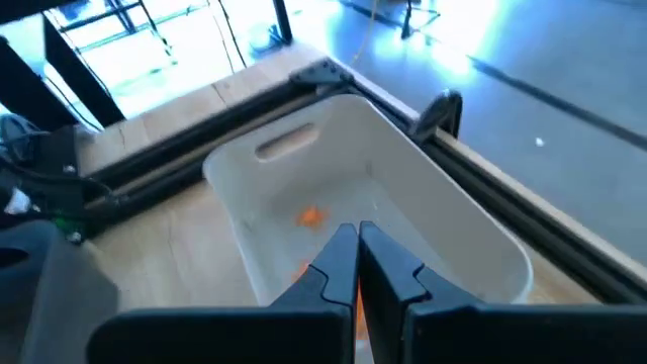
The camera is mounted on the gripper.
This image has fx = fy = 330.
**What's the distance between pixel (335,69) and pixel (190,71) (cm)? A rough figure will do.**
234 centimeters

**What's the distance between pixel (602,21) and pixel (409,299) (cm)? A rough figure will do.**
277 centimeters

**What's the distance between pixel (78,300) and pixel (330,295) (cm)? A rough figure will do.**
24 centimeters

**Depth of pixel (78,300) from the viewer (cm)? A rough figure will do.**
22 centimeters

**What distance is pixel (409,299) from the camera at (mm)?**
60 millimeters

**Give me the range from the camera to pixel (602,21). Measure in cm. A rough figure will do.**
202 centimeters

